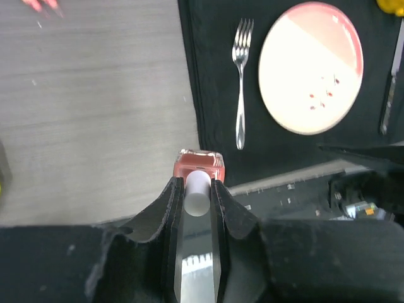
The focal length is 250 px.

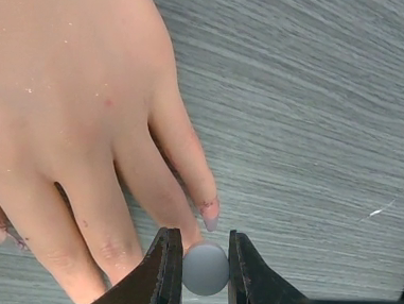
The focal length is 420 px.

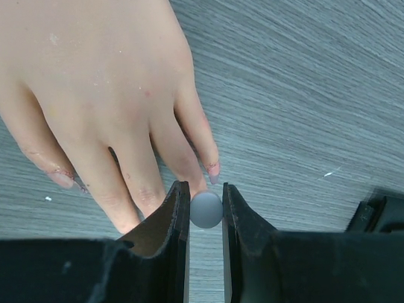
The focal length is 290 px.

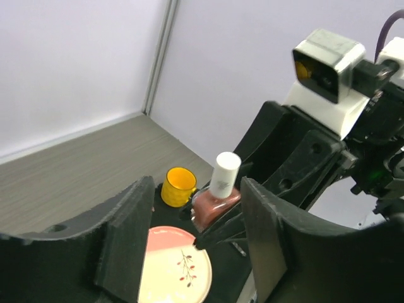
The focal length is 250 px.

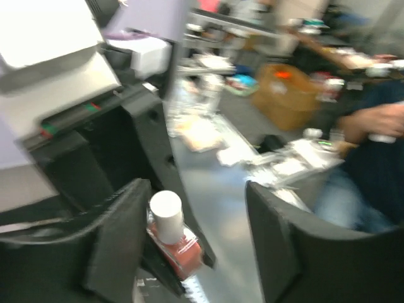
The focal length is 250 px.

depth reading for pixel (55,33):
8.7 centimeters
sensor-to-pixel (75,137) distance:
12.1 centimeters
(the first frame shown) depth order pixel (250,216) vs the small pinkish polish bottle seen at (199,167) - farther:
the small pinkish polish bottle seen at (199,167)
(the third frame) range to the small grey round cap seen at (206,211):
12.8 centimeters
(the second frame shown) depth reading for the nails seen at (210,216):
16.7 centimeters
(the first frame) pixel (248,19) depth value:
37.8 centimeters
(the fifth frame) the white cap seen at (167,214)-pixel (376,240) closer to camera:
pixel (376,240)
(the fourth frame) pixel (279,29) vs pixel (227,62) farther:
pixel (227,62)
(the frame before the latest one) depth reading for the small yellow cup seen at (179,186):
73.4 centimeters
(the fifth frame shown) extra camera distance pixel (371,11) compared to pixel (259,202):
293.1 centimeters
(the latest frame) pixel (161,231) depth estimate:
13.4 centimeters
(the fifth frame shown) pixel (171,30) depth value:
70.2 centimeters
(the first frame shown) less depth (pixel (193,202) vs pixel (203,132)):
pixel (193,202)
